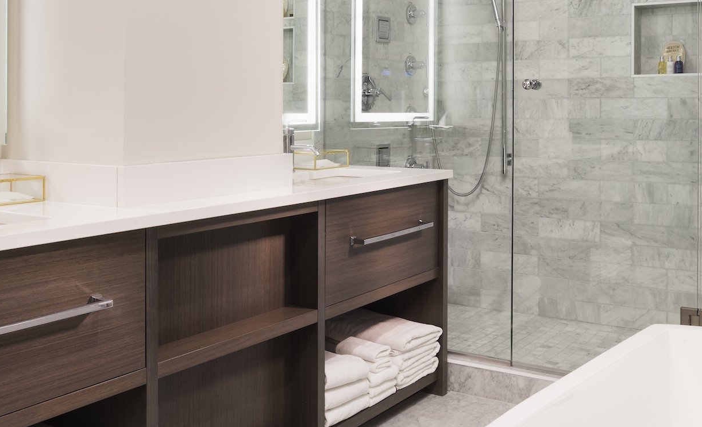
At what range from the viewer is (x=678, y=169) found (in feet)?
8.90

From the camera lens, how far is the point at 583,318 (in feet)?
10.00

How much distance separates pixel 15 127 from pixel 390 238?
1.22 m

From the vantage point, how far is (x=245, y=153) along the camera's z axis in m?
2.34

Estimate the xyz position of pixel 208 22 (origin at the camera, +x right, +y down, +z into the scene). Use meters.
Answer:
(-0.39, -0.53, 2.16)

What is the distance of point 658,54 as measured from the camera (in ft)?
9.05

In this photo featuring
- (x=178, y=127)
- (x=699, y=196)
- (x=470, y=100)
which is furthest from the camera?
(x=470, y=100)

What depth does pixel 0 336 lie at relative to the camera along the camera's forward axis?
153 cm

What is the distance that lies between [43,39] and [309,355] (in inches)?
46.1

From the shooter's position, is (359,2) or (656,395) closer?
(656,395)

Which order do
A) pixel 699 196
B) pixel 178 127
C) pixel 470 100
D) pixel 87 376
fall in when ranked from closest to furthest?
1. pixel 87 376
2. pixel 178 127
3. pixel 699 196
4. pixel 470 100

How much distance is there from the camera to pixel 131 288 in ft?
5.87

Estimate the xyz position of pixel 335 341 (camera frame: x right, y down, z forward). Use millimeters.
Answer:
(-56, 437, 2819)

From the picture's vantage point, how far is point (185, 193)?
209 cm

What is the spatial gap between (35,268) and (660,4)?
222cm

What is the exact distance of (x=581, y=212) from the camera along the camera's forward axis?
301 centimetres

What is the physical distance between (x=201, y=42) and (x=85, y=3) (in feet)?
1.06

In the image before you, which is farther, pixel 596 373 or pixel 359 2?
pixel 359 2

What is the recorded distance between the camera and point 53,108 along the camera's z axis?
6.81ft

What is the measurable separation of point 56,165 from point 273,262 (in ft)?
2.24

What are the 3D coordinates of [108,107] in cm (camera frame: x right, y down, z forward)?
(-60, -26, 195)

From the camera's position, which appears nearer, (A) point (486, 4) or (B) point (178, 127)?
(B) point (178, 127)

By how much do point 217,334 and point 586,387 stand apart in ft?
3.11
